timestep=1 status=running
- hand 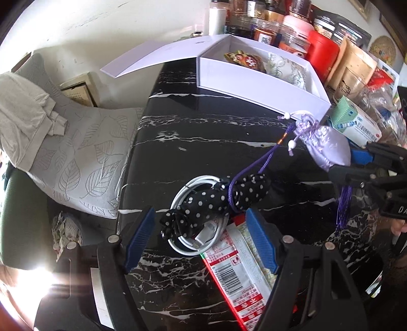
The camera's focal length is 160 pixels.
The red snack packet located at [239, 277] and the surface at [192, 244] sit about 5.5 centimeters from each other.
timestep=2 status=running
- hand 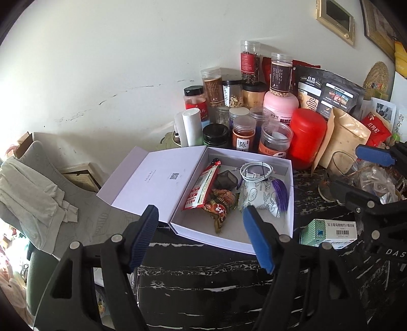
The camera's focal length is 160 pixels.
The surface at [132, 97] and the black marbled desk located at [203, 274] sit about 56.3 centimeters from each other.
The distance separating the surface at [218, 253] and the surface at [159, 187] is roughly 19.7 centimeters.
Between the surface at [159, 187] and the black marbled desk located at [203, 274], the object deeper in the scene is the surface at [159, 187].
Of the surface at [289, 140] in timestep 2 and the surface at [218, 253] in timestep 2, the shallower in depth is the surface at [218, 253] in timestep 2.
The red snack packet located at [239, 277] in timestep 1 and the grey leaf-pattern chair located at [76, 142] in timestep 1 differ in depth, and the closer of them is the red snack packet.
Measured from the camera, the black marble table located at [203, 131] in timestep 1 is 20.3 centimeters away.
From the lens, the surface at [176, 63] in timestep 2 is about 41.3 centimeters away.
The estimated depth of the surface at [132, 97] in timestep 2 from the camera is 47.9 centimeters.
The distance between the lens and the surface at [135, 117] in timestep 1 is 61.8 centimeters.
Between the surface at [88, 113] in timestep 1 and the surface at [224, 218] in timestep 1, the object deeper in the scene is the surface at [88, 113] in timestep 1.
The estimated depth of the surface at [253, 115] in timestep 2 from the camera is 38.9 centimeters.
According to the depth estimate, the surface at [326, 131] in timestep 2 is 30.2 centimeters from the camera.
